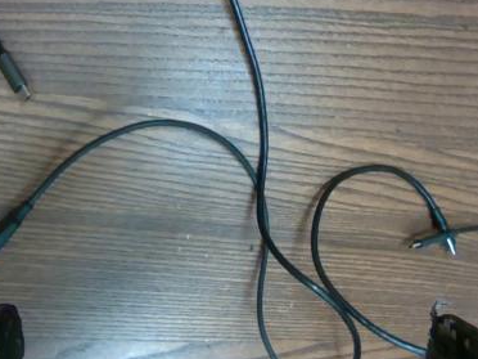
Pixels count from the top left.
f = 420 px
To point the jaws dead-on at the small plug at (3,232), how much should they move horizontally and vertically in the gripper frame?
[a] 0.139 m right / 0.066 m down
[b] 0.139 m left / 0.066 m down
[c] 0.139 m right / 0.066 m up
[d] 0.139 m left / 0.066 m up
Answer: b
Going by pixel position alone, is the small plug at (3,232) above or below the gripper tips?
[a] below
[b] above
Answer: b
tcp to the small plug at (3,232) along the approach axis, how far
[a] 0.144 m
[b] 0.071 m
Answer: a
